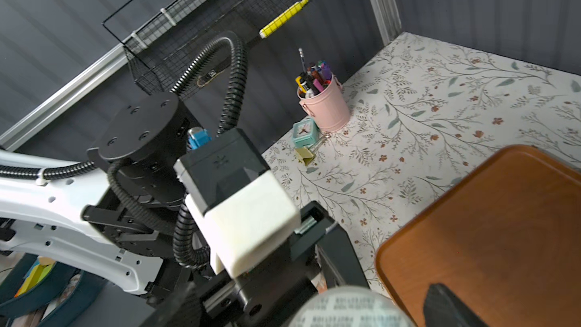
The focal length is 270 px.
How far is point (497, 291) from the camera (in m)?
0.341
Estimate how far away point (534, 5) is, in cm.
46.7
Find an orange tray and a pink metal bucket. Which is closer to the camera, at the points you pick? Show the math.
Orange tray: pixel (559, 259), depth ~ 33.1 cm
Pink metal bucket: pixel (326, 107), depth ~ 62.6 cm
Depths: 33.1 < 62.6
Answer: orange tray
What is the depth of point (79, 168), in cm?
24.4
